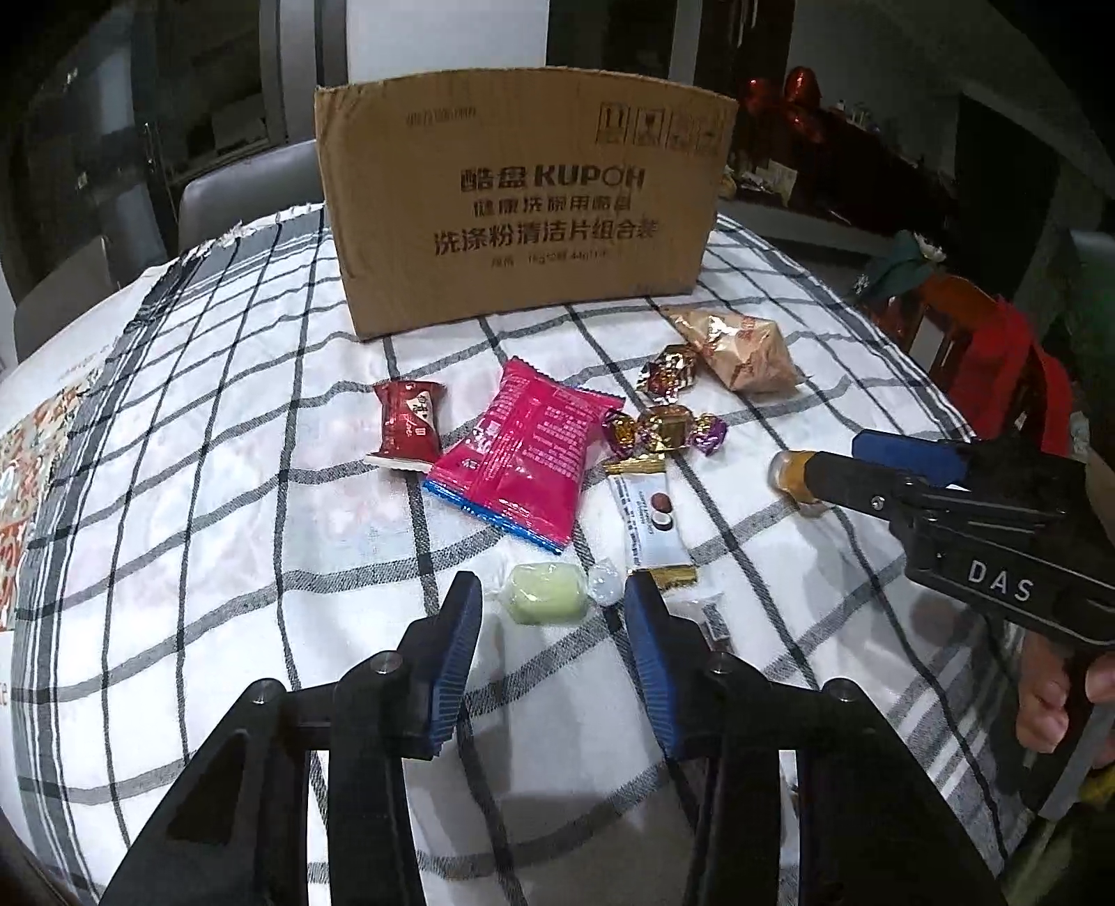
Operator: Estimate the true distance between the checked cloth near (218, 539) and the cardboard box near (478, 190). No need to be exact.
Robot: 20 cm.
Operator: For the pale green snack, is its width over 4.3 cm?
Robot: No.
